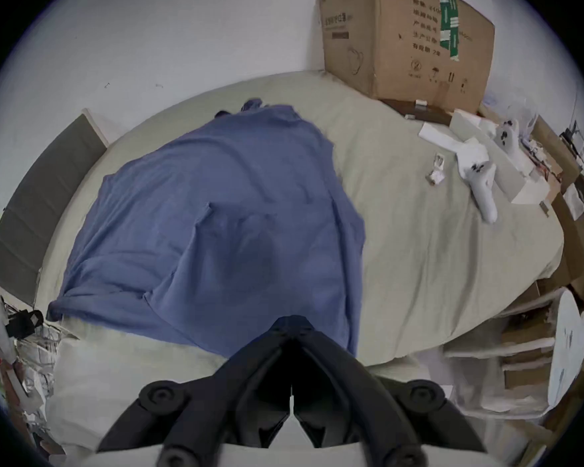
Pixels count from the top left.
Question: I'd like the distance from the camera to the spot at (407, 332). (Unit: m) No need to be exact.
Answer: Around 0.14 m

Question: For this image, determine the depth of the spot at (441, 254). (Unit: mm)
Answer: Around 176 mm

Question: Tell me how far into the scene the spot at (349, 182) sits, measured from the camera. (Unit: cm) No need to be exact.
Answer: Around 25 cm

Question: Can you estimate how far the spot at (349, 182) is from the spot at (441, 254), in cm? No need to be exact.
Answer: Around 15 cm

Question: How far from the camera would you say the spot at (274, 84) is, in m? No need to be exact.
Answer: Around 0.61 m

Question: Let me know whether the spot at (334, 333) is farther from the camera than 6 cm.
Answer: Yes

